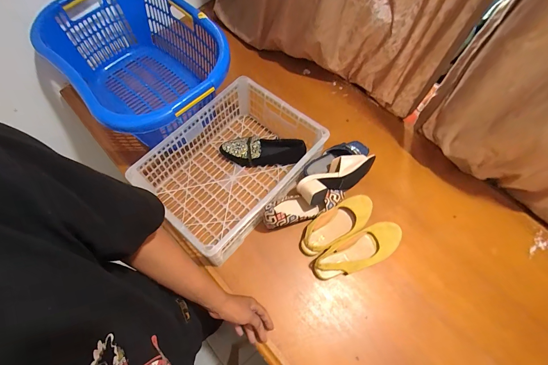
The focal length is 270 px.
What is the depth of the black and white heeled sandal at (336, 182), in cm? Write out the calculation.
Edge pixels: (302, 199), (375, 155)
Physical size ≈ 23.4 cm
Apparent size = √((375 - 302)² + (199 - 155)²) = 85 px
Distance from the camera = focal length · physical size / apparent size = 270 · 23.4 / 85 = 74.3 cm
